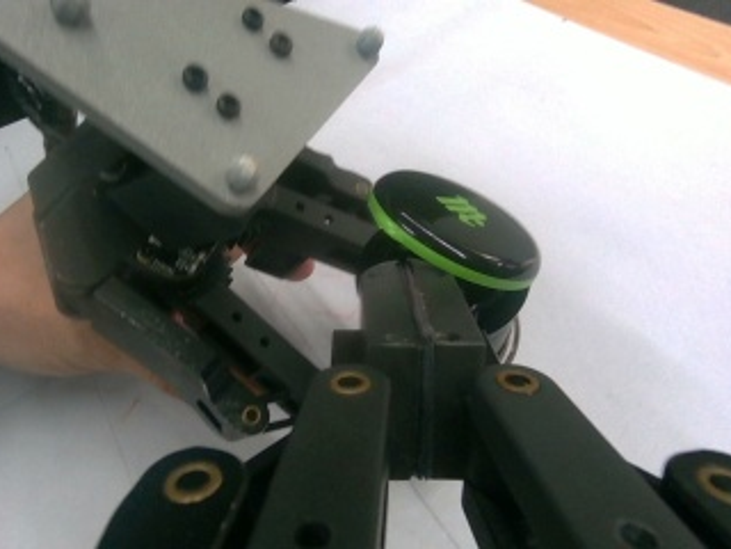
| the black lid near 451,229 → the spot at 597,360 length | 5.0 inches |
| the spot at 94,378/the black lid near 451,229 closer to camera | The black lid near 451,229 |
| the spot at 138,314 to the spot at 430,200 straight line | 3.1 inches |
